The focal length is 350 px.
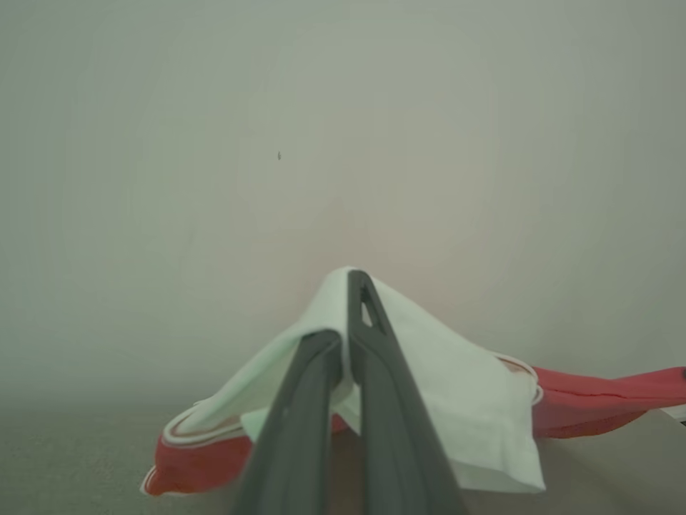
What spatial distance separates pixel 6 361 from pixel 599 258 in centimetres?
92.0

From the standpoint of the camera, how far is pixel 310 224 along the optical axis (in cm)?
44.2

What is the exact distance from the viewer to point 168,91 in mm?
354

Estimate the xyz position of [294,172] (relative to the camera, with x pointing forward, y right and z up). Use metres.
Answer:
(0.418, -0.057, 0.100)

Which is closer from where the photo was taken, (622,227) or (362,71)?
(362,71)

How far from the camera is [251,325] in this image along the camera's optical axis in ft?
1.50

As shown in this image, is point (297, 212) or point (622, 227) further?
point (622, 227)

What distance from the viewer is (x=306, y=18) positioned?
14.82 inches

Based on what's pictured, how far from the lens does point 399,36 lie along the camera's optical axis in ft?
1.36

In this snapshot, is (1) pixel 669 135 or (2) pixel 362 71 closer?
(2) pixel 362 71

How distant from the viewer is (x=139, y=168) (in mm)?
365

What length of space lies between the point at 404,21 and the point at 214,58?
8.72 inches

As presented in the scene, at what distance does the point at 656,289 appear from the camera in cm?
74.5

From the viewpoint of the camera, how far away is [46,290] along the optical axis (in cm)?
36.7

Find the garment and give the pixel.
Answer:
(457,400)

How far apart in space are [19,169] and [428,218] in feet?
1.54

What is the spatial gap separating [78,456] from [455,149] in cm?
52.7

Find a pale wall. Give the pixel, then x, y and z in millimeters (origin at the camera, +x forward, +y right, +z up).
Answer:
(314, 142), at (415, -34, 135)

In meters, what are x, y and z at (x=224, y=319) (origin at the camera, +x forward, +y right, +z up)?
(0.442, -0.153, -0.080)
